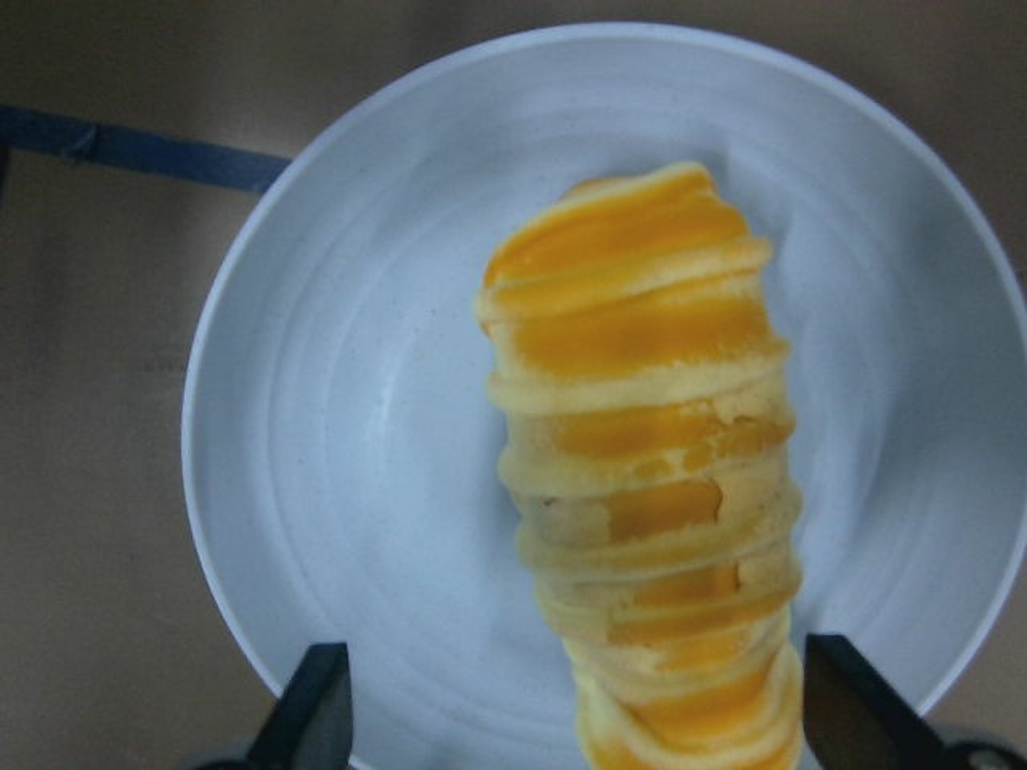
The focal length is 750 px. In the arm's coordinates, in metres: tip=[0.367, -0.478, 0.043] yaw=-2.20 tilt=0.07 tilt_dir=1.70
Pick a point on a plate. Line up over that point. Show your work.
Plate: at (355, 517)
Going straight down, the gripper lands at: (571, 641)
Offset right in the image ≈ -0.057 m
Offset up in the image ≈ 0.017 m
Image right, in the arm's axes = (cos(yaw), sin(yaw)) = (cos(-2.20), sin(-2.20)) = (-0.589, -0.808)
Image up, in the arm's axes = (-sin(yaw), cos(yaw)) = (0.808, -0.589)
Move = offset right · image right + offset up · image up = -0.057 · (-0.589, -0.808) + 0.017 · (0.808, -0.589) = (0.047, 0.036) m
Target = tip + move = (0.367, -0.478) + (0.047, 0.036) = (0.414, -0.442) m
Distance to move = √(0.047² + 0.036²) = 0.059 m
Lined up before moving (within 0.02 m)? 0.059 ≥ 0.02, so no
